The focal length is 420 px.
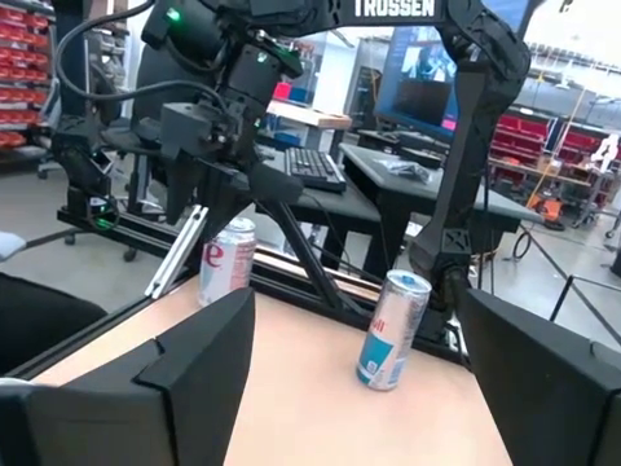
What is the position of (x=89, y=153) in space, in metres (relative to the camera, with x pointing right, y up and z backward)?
(-0.351, 0.127, -0.673)

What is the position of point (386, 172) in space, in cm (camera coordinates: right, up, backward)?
(21.1, 16.7, -116.8)

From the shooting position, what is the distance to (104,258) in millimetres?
2328

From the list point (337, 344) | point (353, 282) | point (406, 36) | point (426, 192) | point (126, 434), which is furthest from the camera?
point (406, 36)

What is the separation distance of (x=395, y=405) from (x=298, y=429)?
131 mm

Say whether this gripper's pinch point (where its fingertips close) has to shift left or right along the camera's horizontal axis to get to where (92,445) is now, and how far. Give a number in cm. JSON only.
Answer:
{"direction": "left", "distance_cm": 3.6}

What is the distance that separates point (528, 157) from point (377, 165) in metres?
3.885

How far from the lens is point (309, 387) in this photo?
19.27 inches

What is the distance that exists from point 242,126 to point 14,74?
137.09 inches

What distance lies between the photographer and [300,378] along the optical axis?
0.501 metres

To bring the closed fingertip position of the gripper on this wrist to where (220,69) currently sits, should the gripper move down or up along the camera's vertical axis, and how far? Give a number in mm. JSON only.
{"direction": "up", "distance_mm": 181}

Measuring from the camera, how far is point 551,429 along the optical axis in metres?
0.070

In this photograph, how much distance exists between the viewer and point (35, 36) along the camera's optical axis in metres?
3.086

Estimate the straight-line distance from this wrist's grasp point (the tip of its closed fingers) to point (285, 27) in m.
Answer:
0.361

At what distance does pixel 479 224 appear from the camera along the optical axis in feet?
1.834

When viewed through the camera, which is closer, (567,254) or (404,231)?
(404,231)

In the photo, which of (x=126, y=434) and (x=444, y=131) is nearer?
(x=126, y=434)

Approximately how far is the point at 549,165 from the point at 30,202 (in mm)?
4714

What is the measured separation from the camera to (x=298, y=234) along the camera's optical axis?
631 millimetres

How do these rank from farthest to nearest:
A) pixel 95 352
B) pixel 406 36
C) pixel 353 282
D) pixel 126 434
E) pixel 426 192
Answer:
pixel 406 36 > pixel 426 192 > pixel 353 282 > pixel 95 352 > pixel 126 434

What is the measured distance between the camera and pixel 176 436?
0.206 feet

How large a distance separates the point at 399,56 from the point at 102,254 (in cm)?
189.3

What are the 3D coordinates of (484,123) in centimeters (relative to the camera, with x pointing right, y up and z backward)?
(20.4, 12.8, -48.7)

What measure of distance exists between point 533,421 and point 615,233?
564.3 centimetres

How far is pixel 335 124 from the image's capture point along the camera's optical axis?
2443 millimetres

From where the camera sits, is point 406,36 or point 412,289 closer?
point 412,289

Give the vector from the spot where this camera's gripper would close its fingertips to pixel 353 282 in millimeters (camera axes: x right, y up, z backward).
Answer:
(67, -72, -664)
